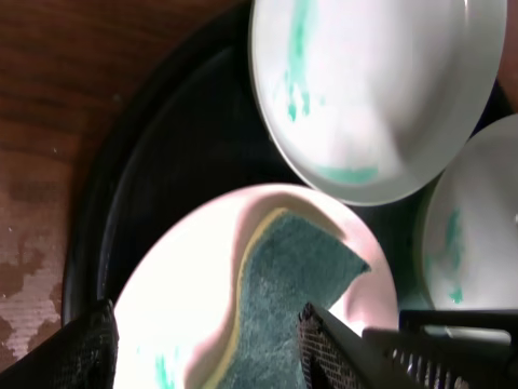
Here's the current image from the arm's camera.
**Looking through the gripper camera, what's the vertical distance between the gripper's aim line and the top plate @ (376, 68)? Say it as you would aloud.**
Up: forty-eight millimetres.

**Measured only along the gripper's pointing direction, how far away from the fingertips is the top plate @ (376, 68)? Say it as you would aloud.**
One hundred fifty-five millimetres.

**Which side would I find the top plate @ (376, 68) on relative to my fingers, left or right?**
Right.

